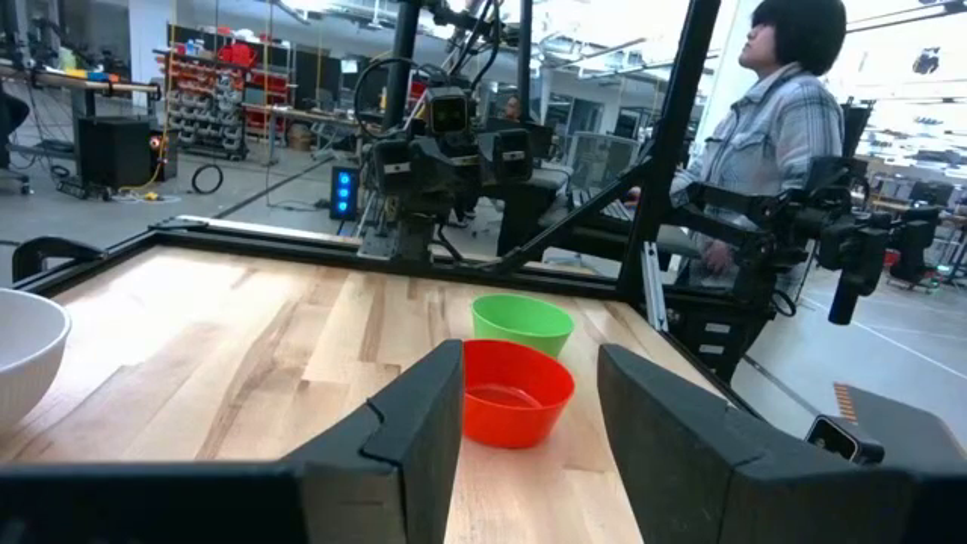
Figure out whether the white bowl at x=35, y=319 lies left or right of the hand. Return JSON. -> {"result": "left"}
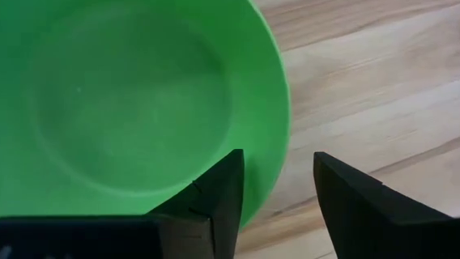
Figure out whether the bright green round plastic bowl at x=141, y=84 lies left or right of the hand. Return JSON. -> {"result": "left"}
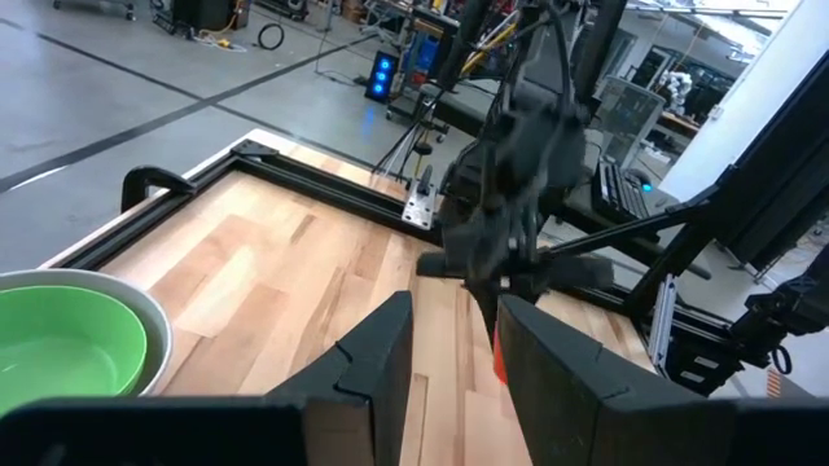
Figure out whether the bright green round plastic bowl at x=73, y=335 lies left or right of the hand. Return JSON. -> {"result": "left"}
